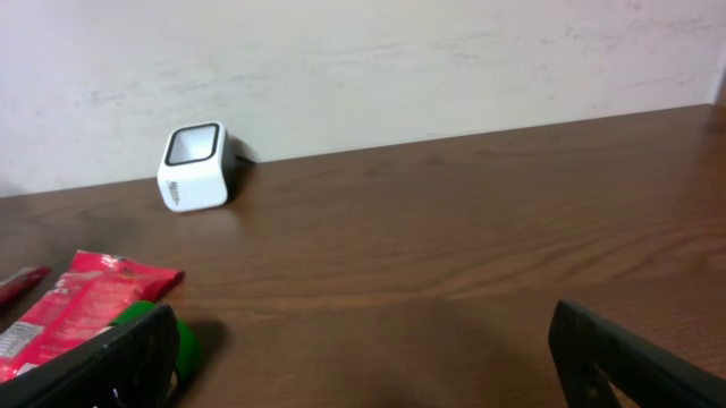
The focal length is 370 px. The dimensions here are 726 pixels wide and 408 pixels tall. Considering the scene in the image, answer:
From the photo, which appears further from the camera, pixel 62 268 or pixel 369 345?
pixel 62 268

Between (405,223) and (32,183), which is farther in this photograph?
(32,183)

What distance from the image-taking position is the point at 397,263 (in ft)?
1.179

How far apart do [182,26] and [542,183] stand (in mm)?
527

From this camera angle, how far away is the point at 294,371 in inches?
10.81

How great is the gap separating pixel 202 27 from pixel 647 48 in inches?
25.32

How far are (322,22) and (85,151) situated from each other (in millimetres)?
451

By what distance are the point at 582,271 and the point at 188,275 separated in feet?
1.254

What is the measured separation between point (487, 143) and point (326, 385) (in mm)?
433

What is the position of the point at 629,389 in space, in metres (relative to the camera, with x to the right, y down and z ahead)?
(0.052, 0.036, 0.070)

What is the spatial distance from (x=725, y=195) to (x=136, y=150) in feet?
2.589

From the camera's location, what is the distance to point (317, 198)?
490mm

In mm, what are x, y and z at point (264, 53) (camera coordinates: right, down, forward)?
(-138, -216, 533)

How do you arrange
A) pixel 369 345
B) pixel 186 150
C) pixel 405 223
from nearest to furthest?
pixel 369 345
pixel 405 223
pixel 186 150

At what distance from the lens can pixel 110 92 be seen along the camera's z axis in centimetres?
56.0

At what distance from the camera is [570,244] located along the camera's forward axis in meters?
0.348

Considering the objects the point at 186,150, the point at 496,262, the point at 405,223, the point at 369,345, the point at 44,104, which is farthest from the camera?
the point at 44,104

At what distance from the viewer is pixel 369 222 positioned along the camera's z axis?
426mm

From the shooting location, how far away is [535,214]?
1.290 ft

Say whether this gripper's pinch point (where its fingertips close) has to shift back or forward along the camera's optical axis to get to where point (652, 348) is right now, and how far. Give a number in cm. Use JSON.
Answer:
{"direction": "back", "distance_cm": 2.5}

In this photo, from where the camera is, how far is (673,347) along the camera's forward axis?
0.807 ft

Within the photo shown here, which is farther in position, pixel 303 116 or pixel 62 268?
pixel 303 116

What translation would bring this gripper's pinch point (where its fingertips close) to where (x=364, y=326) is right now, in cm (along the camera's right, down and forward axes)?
(0.4, 6.7, 20.5)

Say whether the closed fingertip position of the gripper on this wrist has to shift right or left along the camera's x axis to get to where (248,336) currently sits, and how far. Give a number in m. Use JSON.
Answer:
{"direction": "left", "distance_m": 0.093}

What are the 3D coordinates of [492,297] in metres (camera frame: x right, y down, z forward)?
(0.111, 0.079, 0.307)

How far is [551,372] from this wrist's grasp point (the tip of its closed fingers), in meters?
0.212

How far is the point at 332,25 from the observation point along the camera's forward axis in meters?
0.514
